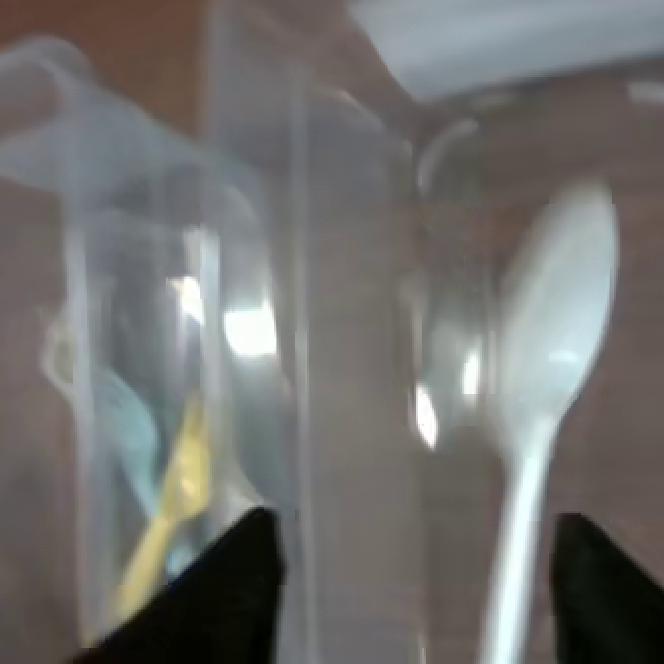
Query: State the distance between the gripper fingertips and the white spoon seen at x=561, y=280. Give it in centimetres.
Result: Looks like 14.1 centimetres.
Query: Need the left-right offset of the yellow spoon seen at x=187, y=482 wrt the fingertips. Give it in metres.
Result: Looks like 0.100 metres left.
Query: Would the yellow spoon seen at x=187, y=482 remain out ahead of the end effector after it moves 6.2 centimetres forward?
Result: yes
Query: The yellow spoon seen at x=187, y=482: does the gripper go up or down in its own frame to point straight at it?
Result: The gripper should go down.
